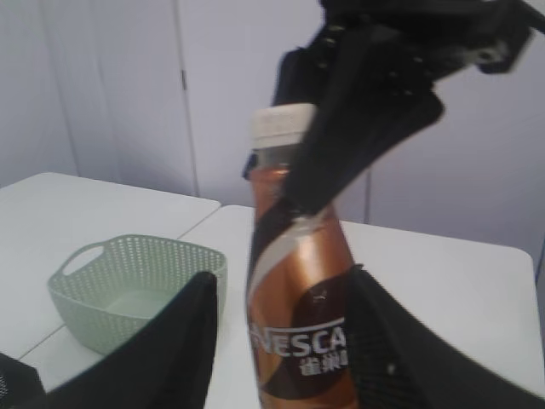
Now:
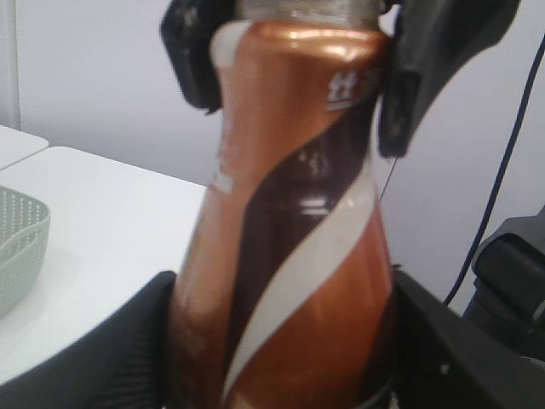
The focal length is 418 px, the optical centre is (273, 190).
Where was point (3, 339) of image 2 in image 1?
hidden
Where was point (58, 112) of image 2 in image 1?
[225, 177]
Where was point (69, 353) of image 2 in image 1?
on the gripper
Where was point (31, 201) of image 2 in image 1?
[212, 253]
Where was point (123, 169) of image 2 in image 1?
hidden
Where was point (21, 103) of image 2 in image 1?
[198, 175]
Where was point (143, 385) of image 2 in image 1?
on the gripper
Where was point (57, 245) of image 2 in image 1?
[235, 288]
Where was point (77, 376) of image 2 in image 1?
on the gripper
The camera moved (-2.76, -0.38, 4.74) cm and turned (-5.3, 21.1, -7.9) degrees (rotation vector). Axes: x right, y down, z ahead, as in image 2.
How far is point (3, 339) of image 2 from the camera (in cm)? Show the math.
Same point in image 1: hidden, so can't triangulate
Estimated depth: about 40.1 cm
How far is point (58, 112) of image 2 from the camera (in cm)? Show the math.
Same point in image 1: (225, 177)
Lens distortion: small
With the camera's turn undone = (225, 177) rotated by (5.3, -21.1, 7.9) degrees = (59, 115)
Disparity in y = 115 - 112 = 3 px, too small to triangulate
Estimated depth: about 78.3 cm
